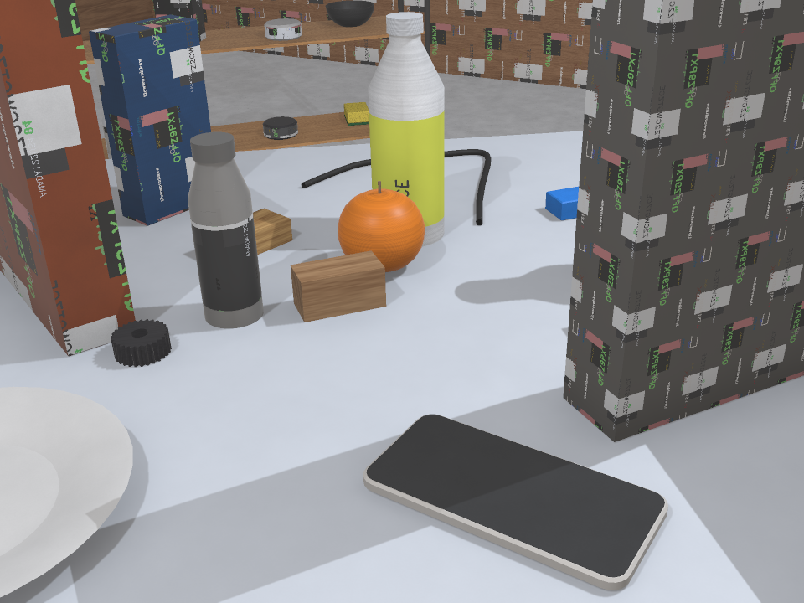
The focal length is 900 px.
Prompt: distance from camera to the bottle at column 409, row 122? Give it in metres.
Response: Roughly 0.738 m

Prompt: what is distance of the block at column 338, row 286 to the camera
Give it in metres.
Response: Roughly 0.676 m

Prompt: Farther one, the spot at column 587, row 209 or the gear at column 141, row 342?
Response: The gear at column 141, row 342

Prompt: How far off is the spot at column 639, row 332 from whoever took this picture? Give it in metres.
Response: Roughly 0.509 m

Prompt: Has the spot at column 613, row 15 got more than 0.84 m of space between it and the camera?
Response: Nope

